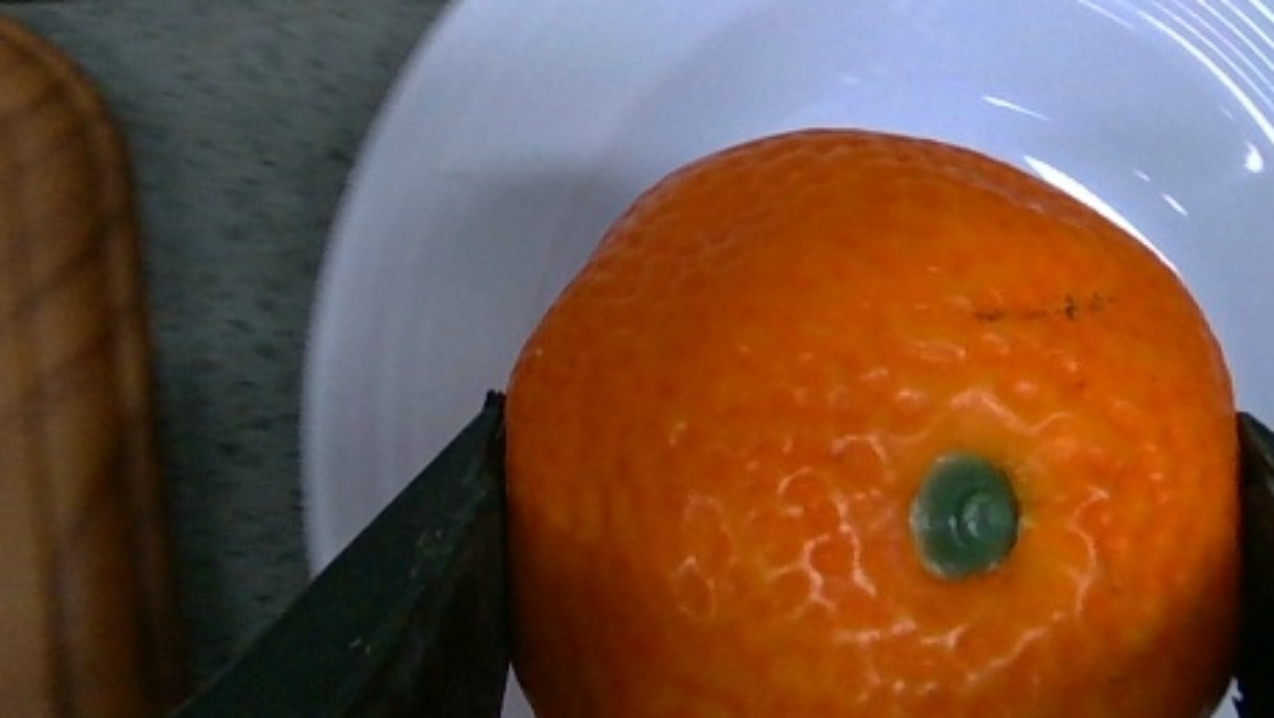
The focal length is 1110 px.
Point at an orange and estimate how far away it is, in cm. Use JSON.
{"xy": [830, 683], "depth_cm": 7.6}
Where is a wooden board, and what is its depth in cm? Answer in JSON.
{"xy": [20, 635], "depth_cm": 14.3}
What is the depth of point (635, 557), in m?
0.080
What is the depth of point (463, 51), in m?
0.160
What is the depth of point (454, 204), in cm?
15.5
